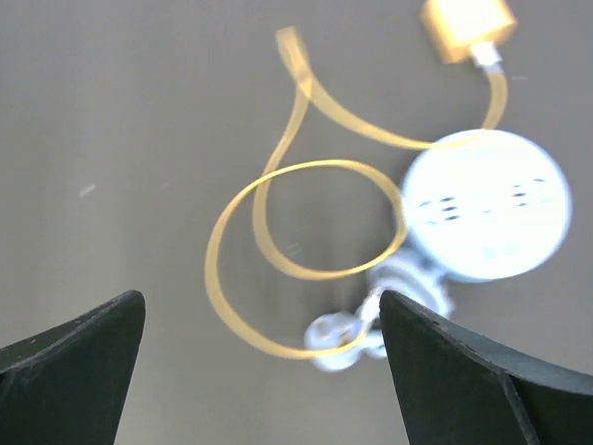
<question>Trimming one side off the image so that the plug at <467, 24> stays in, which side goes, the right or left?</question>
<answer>left</answer>
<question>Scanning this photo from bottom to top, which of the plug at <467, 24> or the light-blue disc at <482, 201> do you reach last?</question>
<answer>the plug</answer>
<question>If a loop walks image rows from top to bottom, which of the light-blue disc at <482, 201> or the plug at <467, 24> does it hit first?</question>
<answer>the plug</answer>
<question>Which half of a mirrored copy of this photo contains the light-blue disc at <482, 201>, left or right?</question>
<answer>left</answer>
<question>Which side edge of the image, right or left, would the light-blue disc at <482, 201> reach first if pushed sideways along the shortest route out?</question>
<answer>right</answer>
